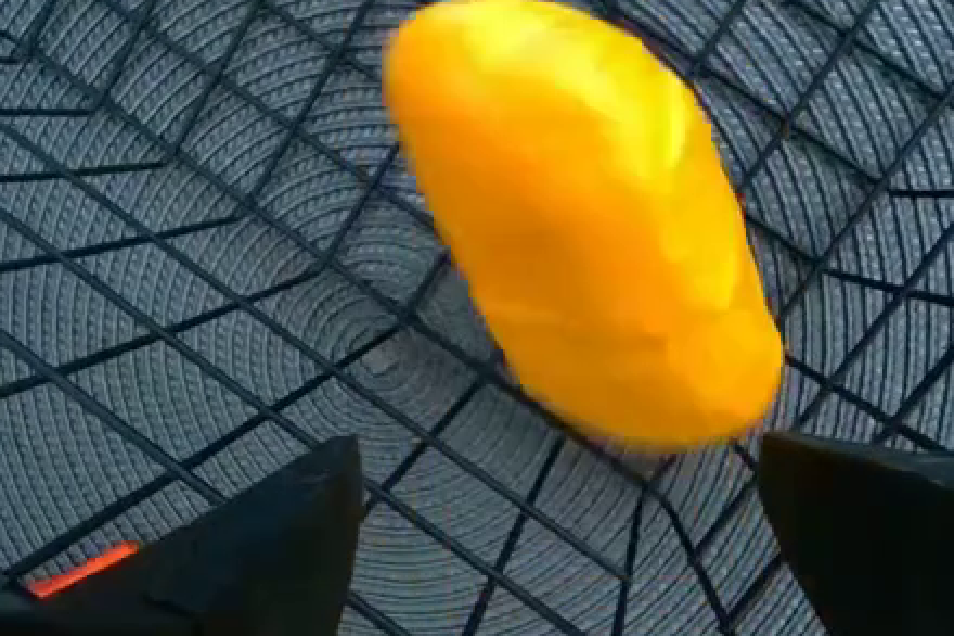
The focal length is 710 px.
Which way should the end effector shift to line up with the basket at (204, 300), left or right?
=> left
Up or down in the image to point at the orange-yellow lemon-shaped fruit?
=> up
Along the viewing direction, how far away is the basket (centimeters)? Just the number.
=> 21.6
